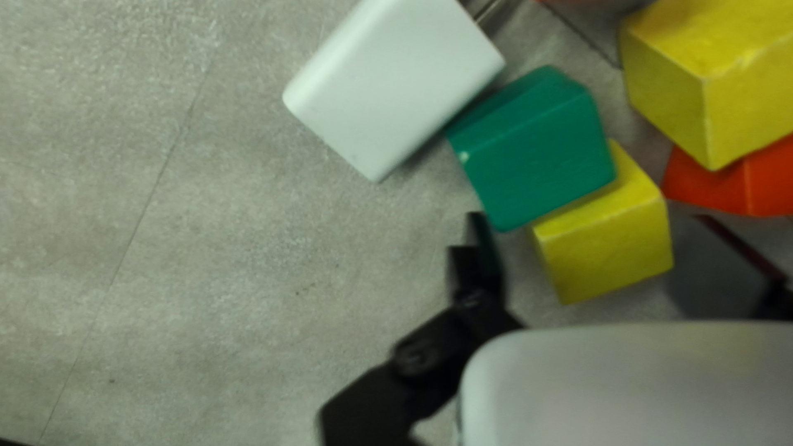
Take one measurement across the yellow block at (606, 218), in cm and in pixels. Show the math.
Physical span ≈ 4.0 cm
Opposite edges: (538, 248), (661, 195)
Apparent span = √((661 − 538)² + (248 − 195)²) = 134 px
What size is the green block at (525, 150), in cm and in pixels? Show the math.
Physical span ≈ 3.9 cm
Opposite edges: (470, 179), (597, 113)
Apparent span = √((597 − 470)² + (179 − 113)²) = 143 px
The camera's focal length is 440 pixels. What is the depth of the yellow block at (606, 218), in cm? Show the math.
Distance = focal length × physical span ÷ apparent span = 440 × 4.0 ÷ 134 = 13.1 cm
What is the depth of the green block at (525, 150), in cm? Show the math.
Distance = focal length × physical span ÷ apparent span = 440 × 3.9 ÷ 143 = 12.0 cm
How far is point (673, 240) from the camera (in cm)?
15.3
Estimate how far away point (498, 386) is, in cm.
7.2
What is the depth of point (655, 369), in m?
0.073
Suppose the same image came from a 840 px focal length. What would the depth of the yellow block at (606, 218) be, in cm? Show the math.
Distance = focal length × physical span ÷ apparent span = 840 × 4.0 ÷ 134 = 25.1 cm
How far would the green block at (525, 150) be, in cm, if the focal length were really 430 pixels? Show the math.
Distance = focal length × physical span ÷ apparent span = 430 × 3.9 ÷ 143 = 11.7 cm
